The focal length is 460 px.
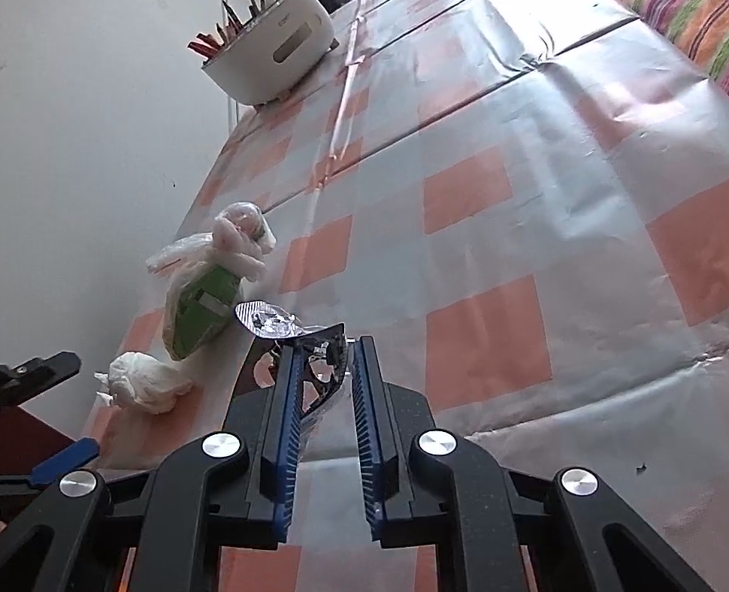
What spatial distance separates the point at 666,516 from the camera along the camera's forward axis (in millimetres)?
109

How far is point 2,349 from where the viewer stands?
1.631ft

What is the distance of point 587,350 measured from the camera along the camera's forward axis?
162 millimetres

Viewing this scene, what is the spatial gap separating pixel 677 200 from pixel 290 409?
0.598 ft

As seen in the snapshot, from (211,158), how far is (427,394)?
0.905m

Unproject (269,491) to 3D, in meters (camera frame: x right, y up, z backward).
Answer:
(-0.016, -0.034, -0.074)

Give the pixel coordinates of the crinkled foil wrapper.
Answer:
(272, 320)

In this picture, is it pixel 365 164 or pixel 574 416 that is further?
pixel 365 164

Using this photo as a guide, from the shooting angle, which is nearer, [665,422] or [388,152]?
[665,422]

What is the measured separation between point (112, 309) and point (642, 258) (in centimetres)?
72.6

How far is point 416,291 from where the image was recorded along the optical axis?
0.240m

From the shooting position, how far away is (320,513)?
189mm

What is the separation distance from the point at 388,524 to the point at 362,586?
0.386 ft

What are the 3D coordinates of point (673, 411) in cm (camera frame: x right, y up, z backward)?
(10.4, -4.2, -12.7)

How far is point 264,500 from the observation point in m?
0.070

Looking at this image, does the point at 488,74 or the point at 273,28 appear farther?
the point at 273,28

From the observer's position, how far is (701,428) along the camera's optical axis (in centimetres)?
11.7

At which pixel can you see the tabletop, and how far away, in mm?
(583,233), 194 mm

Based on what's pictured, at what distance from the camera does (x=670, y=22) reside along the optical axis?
244 millimetres
